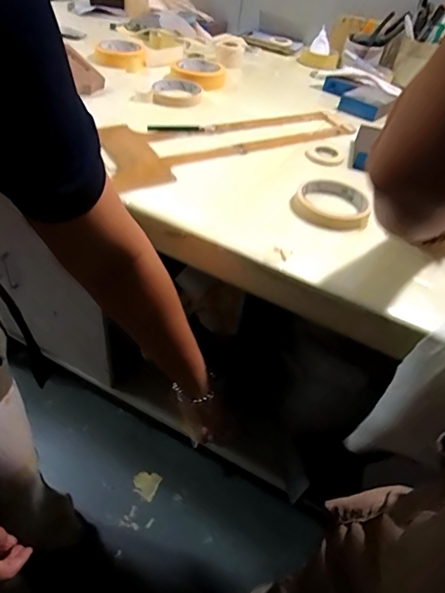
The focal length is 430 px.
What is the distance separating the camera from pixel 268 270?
453 mm

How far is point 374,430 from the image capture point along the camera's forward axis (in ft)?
1.489

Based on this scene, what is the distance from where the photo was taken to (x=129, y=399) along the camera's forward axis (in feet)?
3.453

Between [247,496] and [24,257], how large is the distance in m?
0.763

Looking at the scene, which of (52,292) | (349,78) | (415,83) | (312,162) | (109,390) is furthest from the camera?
(109,390)

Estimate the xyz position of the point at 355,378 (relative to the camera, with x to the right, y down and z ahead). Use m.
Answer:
(0.226, 0.141, 0.731)

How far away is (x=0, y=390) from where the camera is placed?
55.3cm

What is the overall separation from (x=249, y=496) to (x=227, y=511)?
0.066 m

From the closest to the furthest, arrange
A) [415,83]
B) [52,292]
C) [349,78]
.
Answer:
[415,83] < [349,78] < [52,292]

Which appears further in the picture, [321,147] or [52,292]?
[52,292]

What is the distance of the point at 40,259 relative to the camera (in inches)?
36.67

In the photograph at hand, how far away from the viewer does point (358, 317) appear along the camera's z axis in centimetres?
41.9

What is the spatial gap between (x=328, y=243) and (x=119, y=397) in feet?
2.456

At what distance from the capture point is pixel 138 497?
969 mm

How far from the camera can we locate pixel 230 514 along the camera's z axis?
3.185 feet

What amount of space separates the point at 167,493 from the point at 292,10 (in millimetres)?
1197

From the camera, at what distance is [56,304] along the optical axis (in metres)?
0.961

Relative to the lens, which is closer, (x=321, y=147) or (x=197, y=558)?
(x=321, y=147)

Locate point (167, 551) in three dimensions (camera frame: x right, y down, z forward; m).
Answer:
(-0.121, 0.569, 0.895)

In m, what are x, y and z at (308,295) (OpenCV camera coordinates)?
(0.086, 0.000, 0.441)

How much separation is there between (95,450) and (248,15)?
1160 mm

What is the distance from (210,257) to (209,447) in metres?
0.649

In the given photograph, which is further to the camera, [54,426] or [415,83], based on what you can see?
[54,426]
